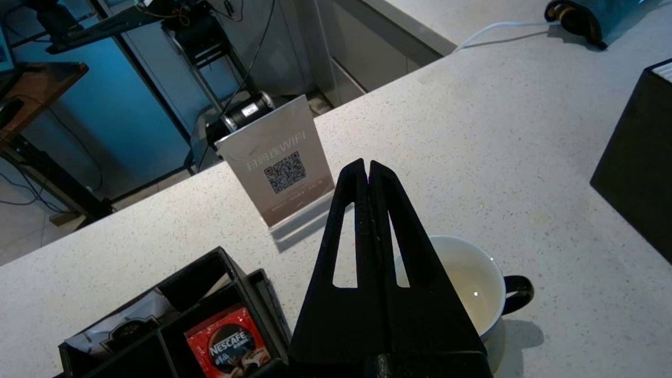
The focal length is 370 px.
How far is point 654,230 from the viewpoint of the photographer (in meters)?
0.35

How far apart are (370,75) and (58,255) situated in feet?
2.94

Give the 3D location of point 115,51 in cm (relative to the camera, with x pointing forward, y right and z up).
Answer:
(134.3, -80.6, 50.4)

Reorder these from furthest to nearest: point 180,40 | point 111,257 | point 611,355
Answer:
point 180,40, point 111,257, point 611,355

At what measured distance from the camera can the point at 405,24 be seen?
2.455ft

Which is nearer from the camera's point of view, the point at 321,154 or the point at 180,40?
the point at 321,154

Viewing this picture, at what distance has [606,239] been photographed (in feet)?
1.23

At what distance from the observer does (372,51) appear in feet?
3.31

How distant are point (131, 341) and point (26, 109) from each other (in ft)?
2.92

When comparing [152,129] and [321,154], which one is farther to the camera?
[152,129]

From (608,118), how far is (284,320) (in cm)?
47.4

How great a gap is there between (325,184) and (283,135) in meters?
0.10

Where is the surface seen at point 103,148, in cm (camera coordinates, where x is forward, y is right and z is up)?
(155.2, -98.5, 16.9)

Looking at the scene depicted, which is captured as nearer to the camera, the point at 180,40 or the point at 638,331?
the point at 638,331

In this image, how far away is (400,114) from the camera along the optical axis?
0.55 m

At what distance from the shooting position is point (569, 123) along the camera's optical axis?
47.7 cm

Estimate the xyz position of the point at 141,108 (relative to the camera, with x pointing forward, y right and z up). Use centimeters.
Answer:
(151.9, -80.2, 33.4)

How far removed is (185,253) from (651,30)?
2.490 ft

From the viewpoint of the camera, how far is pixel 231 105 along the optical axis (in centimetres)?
153.1

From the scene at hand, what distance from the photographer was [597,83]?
1.679ft

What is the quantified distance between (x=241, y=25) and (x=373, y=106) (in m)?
1.04

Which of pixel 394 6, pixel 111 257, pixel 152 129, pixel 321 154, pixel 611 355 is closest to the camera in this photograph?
pixel 611 355

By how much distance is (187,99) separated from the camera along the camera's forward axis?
5.383 ft
